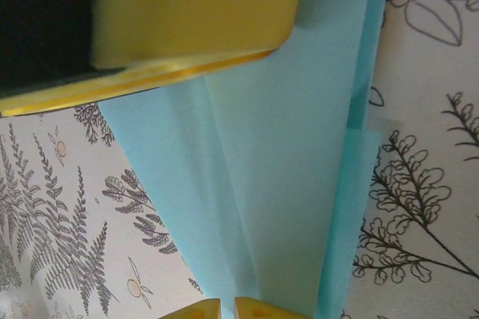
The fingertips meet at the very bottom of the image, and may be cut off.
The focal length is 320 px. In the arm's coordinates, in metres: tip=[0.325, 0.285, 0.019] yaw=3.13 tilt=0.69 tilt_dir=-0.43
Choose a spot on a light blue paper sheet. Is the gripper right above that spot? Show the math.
Light blue paper sheet: pixel (233, 151)
Where the gripper would land: (240, 303)
Gap right in the image ≈ 0.000 m
Gap up in the image ≈ 0.048 m
Image right, in the arm's axes = (cos(yaw), sin(yaw)) = (cos(3.13), sin(3.13)) = (-1.000, 0.012)
Image up, in the arm's axes = (-sin(yaw), cos(yaw)) = (-0.012, -1.000)
Move = gap right × image right + gap up × image up = 0.000 × (-1.000, 0.012) + 0.048 × (-0.012, -1.000) = (-0.001, -0.048) m
New position = tip + move = (0.325, 0.285) + (-0.001, -0.048) = (0.324, 0.237) m
Distance to move = √((-0.001)² + (-0.048)²) = 0.048 m
Lined up (within 0.02 m)? 0.048 ≥ 0.02, so no
